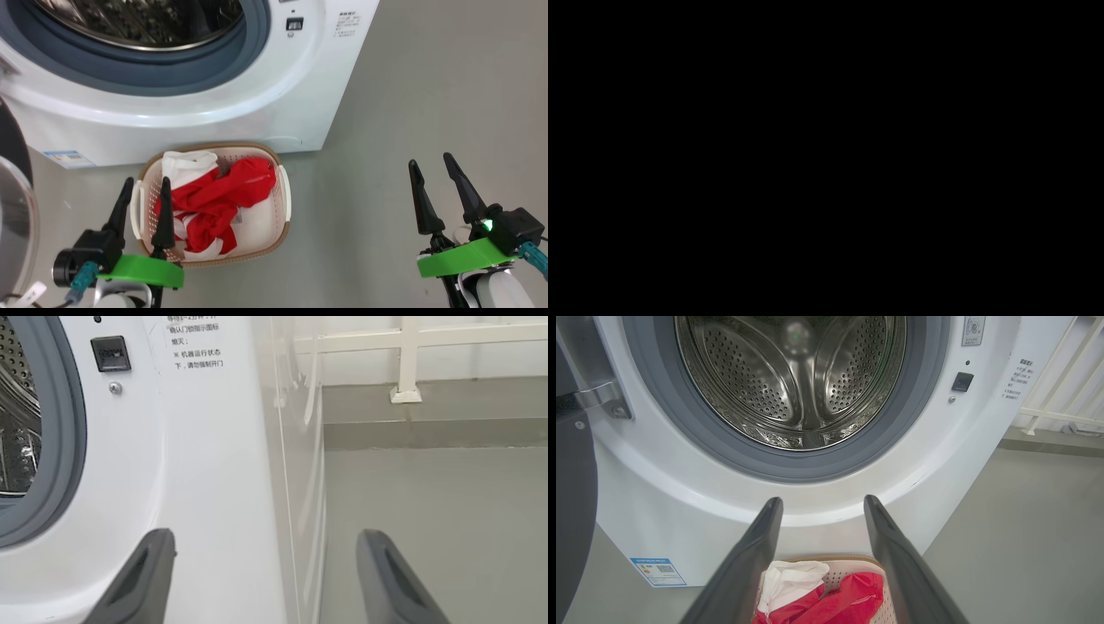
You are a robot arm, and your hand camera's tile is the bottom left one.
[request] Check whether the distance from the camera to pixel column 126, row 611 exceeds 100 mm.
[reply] no
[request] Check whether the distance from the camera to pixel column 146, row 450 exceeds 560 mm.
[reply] no
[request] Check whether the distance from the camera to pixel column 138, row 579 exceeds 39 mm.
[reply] yes
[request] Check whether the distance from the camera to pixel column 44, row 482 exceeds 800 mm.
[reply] no
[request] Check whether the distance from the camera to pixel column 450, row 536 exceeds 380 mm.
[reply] yes
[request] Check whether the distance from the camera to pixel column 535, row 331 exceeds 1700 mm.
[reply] no
